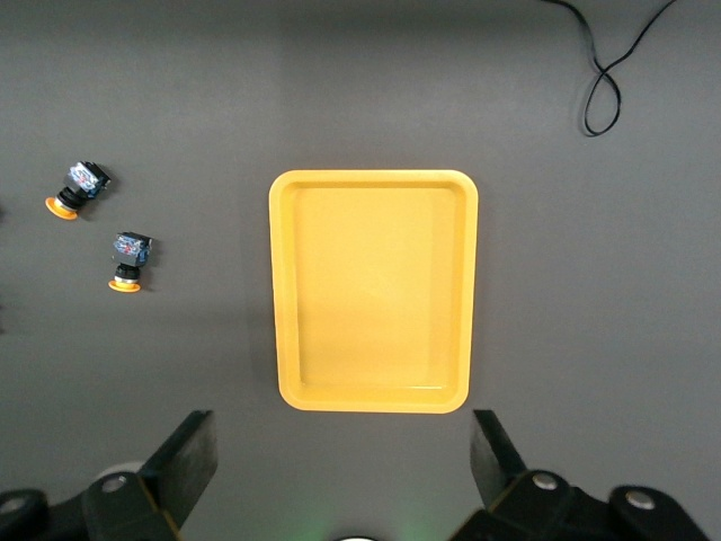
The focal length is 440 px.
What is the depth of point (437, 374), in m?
0.628
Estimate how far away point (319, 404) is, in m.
0.624
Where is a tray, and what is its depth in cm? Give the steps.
Position in the image: (374, 247)
Opposite edges: (373, 170), (373, 410)
Span in the image = 410 - 170 = 240 px
Physical span ~ 33.3 cm
Depth = focal length * physical span / span in the image = 440 * 33.3 / 240 = 61.0 cm
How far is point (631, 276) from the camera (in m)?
0.585
